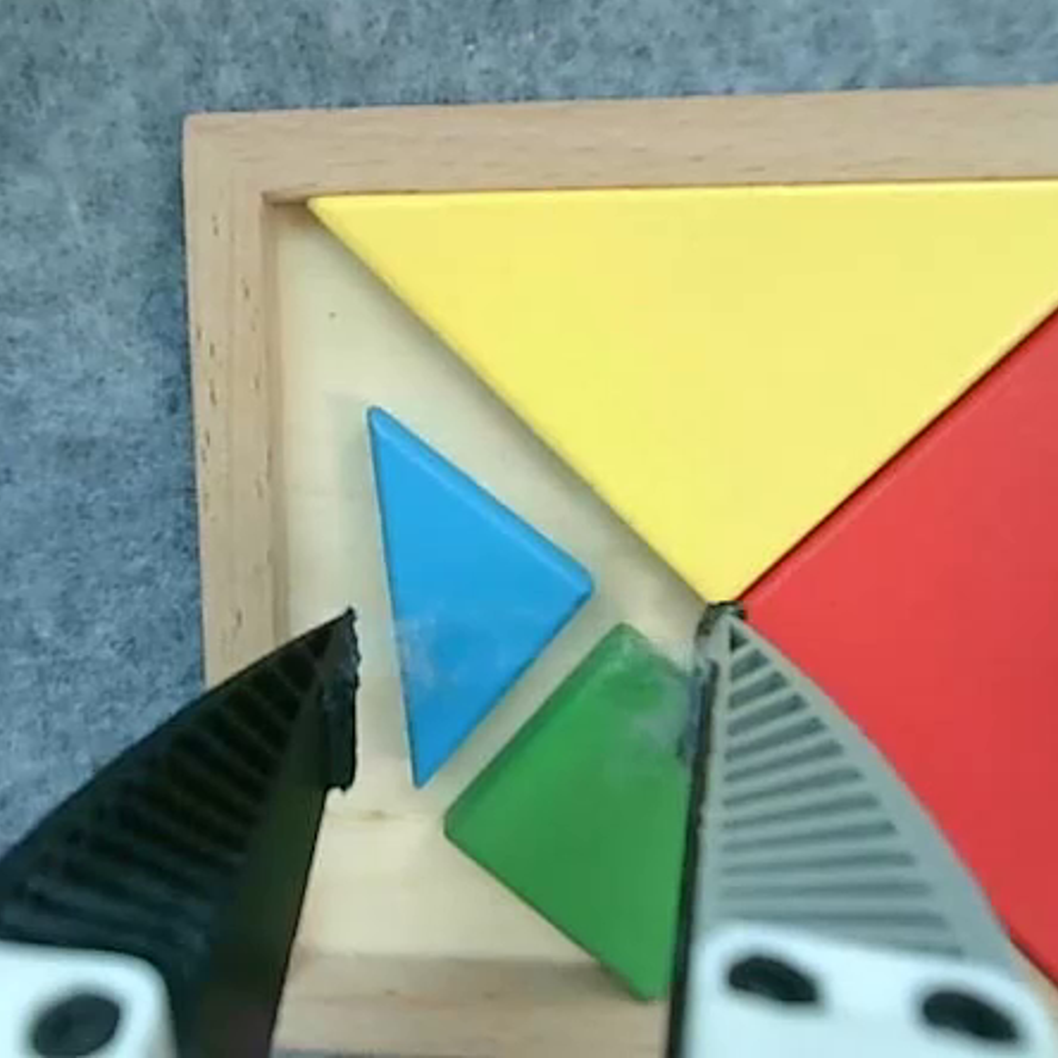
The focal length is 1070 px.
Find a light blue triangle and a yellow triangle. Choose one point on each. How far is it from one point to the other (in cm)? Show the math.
Light blue triangle: at (461, 582), depth: about 13.3 cm
Yellow triangle: at (735, 344), depth: about 12.4 cm
Offset across the image: about 4.2 cm
Depth offset = 13.3 - 12.4 = 0.9 cm
Straight-line distance = sqrt(offset across the image^2 + depth offset^2) = sqrt(4.2^2 + 0.9^2) = 4.3 cm
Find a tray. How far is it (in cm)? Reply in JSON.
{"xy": [229, 391], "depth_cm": 13.2}
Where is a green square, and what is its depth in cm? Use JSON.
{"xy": [580, 808], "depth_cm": 13.5}
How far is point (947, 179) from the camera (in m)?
0.120
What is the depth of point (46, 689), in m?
0.150
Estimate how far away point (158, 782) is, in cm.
9.8
